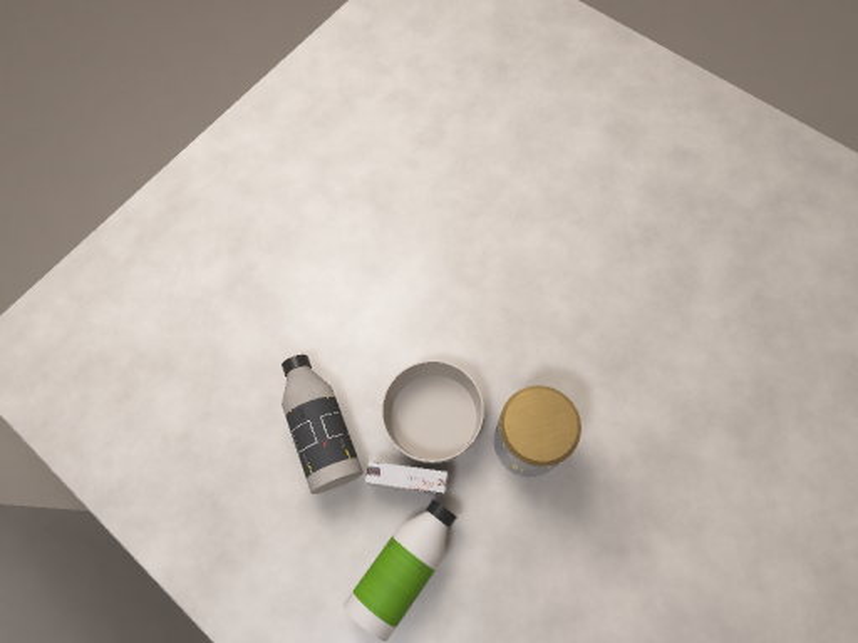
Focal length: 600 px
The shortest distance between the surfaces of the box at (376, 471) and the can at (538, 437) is 6cm.
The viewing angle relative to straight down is 20°.
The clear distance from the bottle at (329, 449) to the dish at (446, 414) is 4cm.
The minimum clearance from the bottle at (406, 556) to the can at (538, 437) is 7cm.
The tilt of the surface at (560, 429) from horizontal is 0°.
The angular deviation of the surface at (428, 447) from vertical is 90°.
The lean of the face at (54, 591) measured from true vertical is 0°.
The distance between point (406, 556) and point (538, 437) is 17cm.
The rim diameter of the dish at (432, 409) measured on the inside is 10cm.
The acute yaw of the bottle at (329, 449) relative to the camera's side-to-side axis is 67°.
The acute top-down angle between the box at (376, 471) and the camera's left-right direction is 8°.
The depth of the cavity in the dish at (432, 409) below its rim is 4cm.
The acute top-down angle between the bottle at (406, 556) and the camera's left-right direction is 53°.
